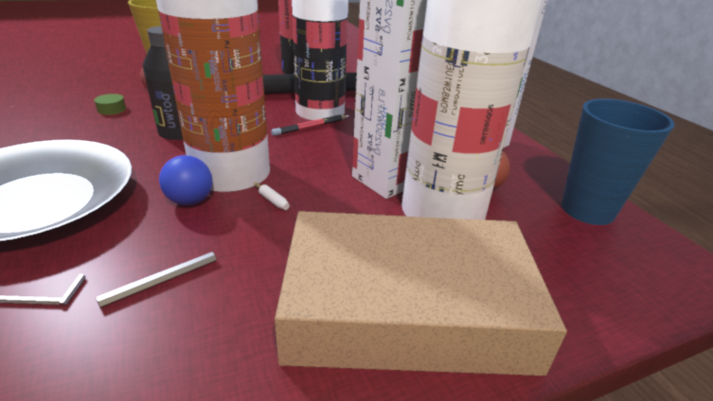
How far is the box @ x=415, y=296 from where the picture was taken? Roughly is fine.
I'd say 26 cm.
Roughly how far is the ball @ x=186, y=180 from the surface at x=510, y=171 in the actual scene? Roughly is fine.
About 32 cm.
From the camera's point of view, which is nearer: the surface at x=191, y=237 or the surface at x=351, y=103?
Closer: the surface at x=191, y=237
Which sits closer to the camera, the plate @ x=26, y=189 or the hex key @ x=25, y=300, in this frame?
The hex key is closer to the camera.
distance camera the ball @ x=186, y=180
Roughly is fine.
37 cm or so.
